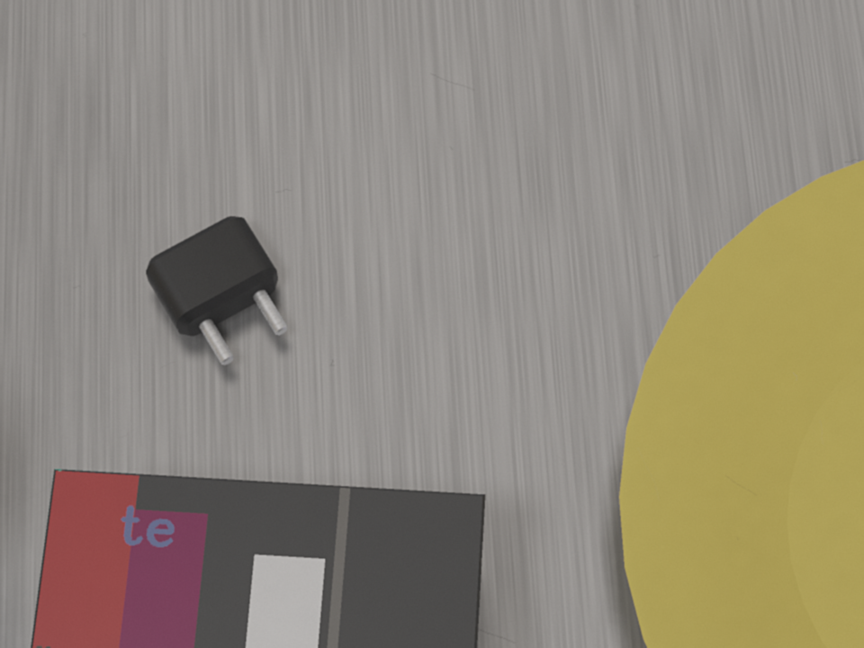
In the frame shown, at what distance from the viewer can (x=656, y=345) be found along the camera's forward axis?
637 millimetres

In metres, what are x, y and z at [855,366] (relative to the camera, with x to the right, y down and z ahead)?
(0.131, 0.013, 0.656)

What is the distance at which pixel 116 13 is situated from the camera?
2.315 feet

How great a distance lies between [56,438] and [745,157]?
0.776 ft

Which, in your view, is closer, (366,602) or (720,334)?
(366,602)

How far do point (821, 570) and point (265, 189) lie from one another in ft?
0.69

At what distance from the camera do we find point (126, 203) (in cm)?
68.0

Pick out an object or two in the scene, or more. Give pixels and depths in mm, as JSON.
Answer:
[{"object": "plug", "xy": [215, 281], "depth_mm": 651}]

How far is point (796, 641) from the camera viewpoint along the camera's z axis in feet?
2.04

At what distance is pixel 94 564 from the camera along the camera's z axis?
1.851 ft

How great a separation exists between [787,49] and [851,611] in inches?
7.47

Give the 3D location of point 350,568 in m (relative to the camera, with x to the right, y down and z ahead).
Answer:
(-0.022, 0.065, 0.564)

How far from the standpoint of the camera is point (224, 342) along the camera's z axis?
652mm

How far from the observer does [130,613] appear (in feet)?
1.83

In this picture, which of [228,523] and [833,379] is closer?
[228,523]

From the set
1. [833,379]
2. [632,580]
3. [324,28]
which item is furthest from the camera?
[324,28]

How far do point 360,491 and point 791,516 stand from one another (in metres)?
0.14

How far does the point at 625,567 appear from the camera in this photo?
24.11 inches
